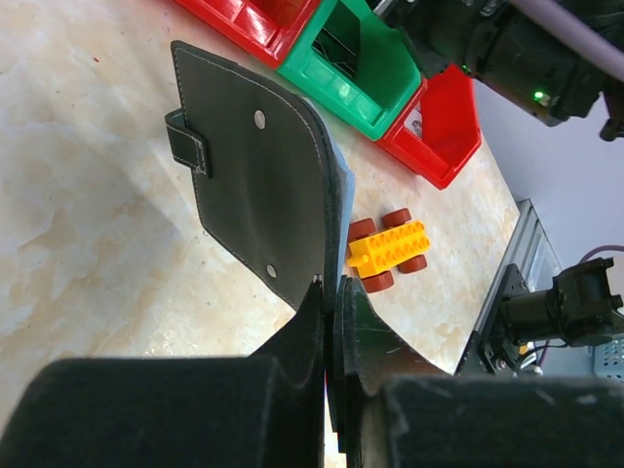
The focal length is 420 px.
Query: For the log: distance between the spot at pixel (204, 130) and the spot at pixel (3, 306) (inches)?
Result: ~4.8 inches
Query: Do you think the spot at pixel (489, 145) or the spot at pixel (430, 123) is closer to the camera?
Result: The spot at pixel (430, 123)
Query: Need depth of the spot at pixel (204, 130) from the camera. Give it in inches.
Result: ~7.6 inches
